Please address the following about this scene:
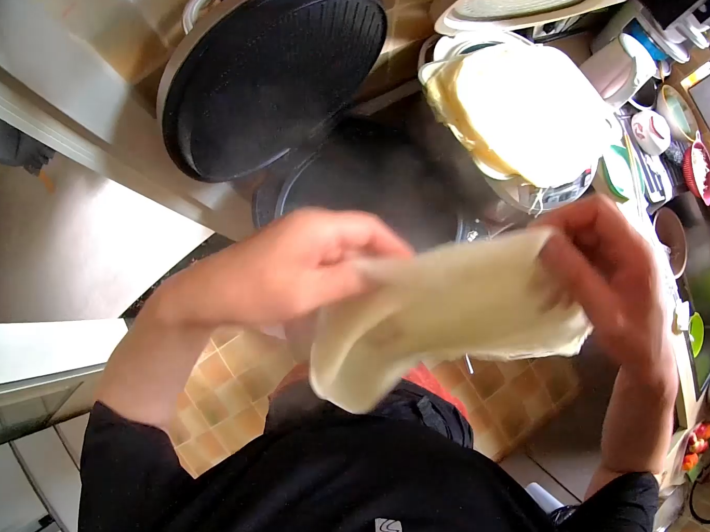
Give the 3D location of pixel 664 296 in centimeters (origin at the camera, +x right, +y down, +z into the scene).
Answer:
(79.2, 7.5, 52.9)

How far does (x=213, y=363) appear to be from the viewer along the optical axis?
1.304 meters

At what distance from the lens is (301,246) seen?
0.599ft

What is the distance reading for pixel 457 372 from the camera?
1.272 metres

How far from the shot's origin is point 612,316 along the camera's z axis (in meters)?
0.139

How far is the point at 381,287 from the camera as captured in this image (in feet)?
0.668

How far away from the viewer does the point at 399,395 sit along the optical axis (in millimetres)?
434

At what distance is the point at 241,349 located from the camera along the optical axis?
1.262m

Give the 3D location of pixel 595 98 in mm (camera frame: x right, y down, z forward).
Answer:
(447, -324, 414)

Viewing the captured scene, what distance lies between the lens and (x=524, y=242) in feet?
0.547

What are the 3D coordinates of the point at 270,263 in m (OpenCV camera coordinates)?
(-0.046, -0.001, 0.173)

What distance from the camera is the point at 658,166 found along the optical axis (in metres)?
0.549

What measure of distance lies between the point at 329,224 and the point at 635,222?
0.794 m
